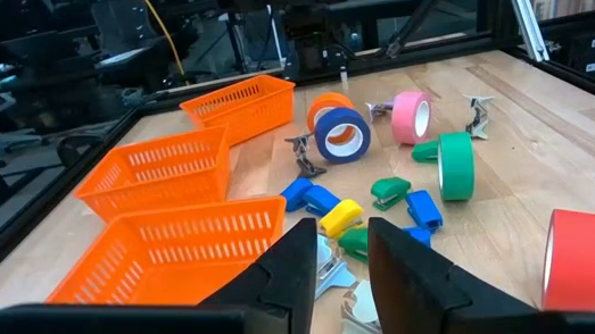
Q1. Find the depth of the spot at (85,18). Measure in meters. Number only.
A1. 2.76

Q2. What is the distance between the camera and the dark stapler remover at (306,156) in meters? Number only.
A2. 0.48

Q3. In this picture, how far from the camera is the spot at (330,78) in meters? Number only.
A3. 0.73

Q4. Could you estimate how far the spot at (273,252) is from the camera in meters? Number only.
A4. 0.08

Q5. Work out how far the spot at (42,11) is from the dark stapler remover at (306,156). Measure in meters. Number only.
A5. 3.10

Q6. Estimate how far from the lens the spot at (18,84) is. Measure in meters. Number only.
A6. 2.13

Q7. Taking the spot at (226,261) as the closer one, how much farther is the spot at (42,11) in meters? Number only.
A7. 2.37

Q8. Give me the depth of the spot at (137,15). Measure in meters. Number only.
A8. 2.49

